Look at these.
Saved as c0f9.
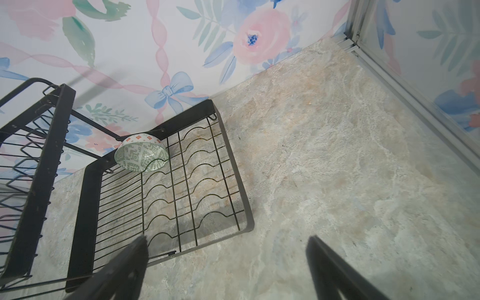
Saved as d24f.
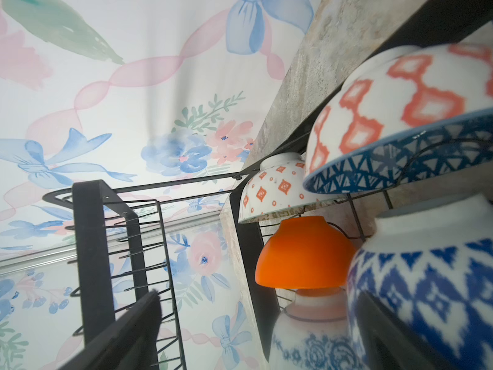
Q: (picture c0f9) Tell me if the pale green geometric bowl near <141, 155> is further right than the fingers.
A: no
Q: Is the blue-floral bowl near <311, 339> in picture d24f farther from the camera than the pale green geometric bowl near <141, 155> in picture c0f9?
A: no
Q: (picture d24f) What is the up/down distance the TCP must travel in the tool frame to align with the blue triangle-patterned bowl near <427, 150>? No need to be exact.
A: 4 cm up
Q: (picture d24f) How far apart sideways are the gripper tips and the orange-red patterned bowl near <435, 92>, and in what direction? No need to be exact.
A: 6 cm right
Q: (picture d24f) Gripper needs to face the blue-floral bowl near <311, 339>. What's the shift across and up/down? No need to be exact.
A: 5 cm right, 10 cm down
